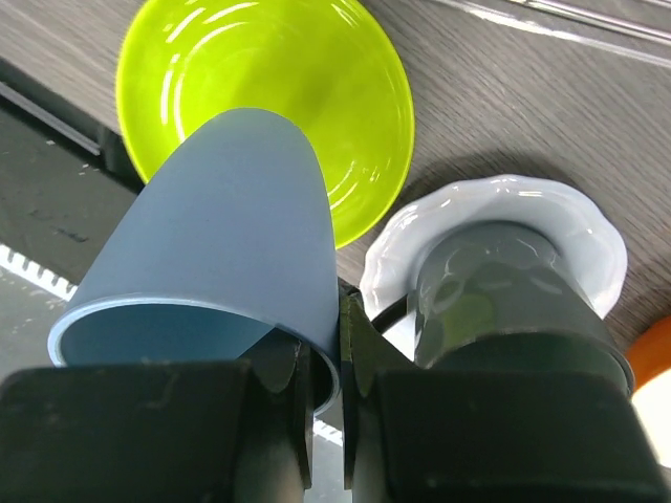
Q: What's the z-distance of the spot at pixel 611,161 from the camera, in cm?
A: It's roughly 21.0 centimetres from the lens.
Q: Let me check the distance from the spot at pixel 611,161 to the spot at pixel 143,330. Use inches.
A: My estimate is 9.1 inches.
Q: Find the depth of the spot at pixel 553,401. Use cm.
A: Estimated at 3.2 centimetres.
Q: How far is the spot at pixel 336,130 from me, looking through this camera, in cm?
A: About 21.3 centimetres.
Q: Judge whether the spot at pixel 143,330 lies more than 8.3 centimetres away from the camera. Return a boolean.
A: True
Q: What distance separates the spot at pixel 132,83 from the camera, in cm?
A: 20.0 centimetres, roughly.
